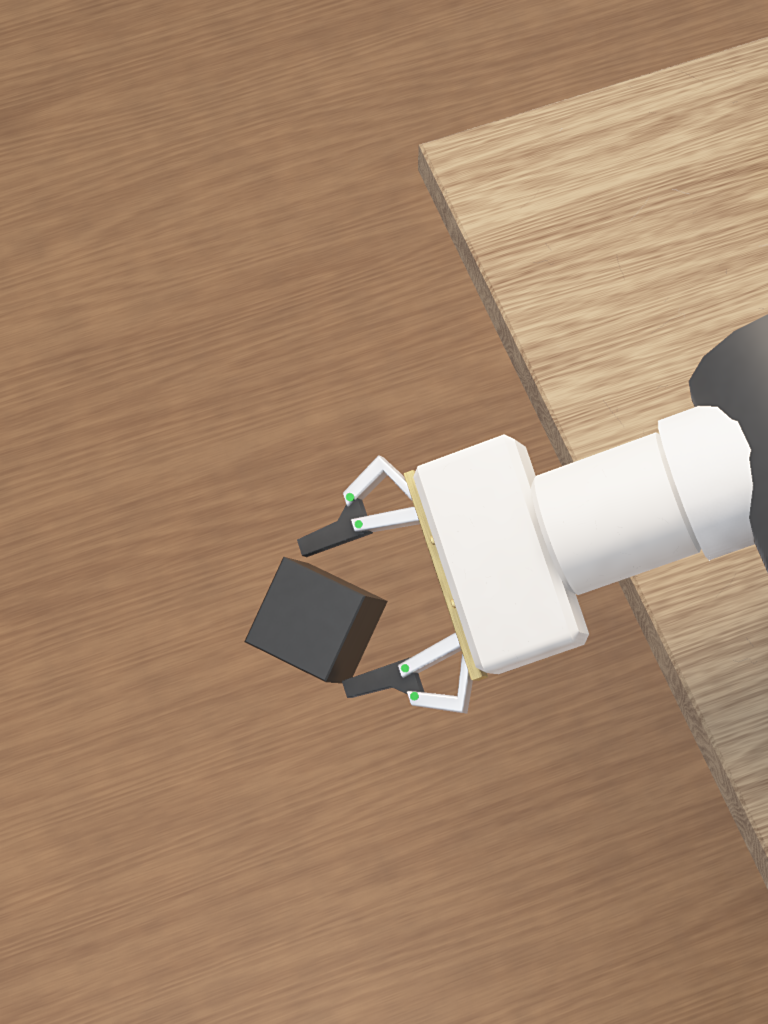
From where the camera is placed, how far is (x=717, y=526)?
3.505ft

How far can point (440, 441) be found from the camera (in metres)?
2.259

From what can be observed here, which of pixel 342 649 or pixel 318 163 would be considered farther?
pixel 318 163

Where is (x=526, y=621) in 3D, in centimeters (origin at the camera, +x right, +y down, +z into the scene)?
(7.1, 5.5, 109.3)

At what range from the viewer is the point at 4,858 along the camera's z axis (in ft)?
6.714

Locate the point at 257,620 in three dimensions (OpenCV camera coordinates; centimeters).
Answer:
(-6.5, 5.6, 112.4)

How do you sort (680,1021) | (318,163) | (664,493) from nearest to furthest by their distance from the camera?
(664,493) → (680,1021) → (318,163)

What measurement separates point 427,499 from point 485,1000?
98.4 cm

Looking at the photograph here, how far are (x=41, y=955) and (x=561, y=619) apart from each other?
1059 millimetres

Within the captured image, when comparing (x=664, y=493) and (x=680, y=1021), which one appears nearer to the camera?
(x=664, y=493)

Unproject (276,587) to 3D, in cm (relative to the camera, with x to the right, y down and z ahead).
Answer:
(-5.5, 3.9, 112.3)

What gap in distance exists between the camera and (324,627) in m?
1.115

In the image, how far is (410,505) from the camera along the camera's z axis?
2.224 metres

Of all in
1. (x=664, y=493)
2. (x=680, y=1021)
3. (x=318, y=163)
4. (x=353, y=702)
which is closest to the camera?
(x=664, y=493)

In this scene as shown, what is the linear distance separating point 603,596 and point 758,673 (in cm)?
95.6

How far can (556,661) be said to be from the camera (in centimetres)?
214.3

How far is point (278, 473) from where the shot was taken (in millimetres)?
2241

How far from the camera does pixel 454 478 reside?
3.638ft

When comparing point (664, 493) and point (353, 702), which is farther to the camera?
point (353, 702)

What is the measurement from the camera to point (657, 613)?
1.237 metres

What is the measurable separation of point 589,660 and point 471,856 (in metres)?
0.233

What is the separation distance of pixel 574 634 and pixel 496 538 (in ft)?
0.204

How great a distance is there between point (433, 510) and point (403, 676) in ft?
0.284
